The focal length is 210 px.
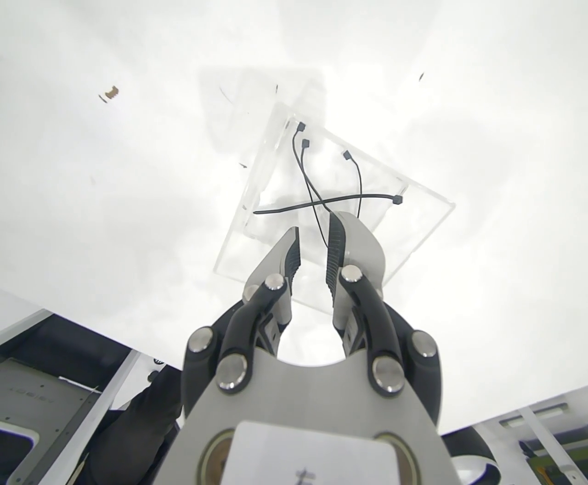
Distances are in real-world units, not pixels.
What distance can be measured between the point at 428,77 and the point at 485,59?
28mm

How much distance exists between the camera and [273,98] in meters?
0.114

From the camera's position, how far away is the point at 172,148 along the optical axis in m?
0.126

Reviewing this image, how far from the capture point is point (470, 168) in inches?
5.15

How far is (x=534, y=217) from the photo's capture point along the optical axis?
5.73 inches

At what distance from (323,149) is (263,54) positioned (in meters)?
0.056

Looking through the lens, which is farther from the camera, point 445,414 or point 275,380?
point 445,414

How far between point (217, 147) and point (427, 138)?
0.128m

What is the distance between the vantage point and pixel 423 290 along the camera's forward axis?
179mm

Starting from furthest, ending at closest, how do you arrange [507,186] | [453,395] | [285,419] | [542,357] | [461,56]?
[453,395], [542,357], [507,186], [461,56], [285,419]

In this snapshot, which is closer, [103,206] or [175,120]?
[175,120]

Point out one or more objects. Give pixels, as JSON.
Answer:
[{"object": "clear tray", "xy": [427, 193]}, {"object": "zip ties", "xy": [370, 196]}]

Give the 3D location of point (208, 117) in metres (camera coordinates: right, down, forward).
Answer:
(-0.060, -0.063, 0.118)

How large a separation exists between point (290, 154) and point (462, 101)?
0.101m

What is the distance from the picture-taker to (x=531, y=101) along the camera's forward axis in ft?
0.373

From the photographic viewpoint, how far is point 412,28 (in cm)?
10.0

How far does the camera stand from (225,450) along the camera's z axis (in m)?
0.046

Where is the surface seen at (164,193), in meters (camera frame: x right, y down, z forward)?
(-0.101, -0.023, 0.140)
